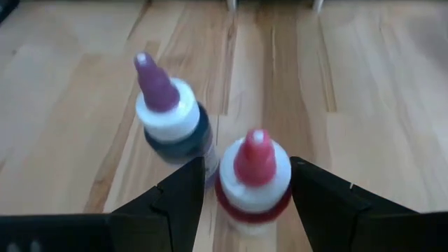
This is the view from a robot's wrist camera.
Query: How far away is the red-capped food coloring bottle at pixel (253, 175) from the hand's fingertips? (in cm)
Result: 2.6 cm
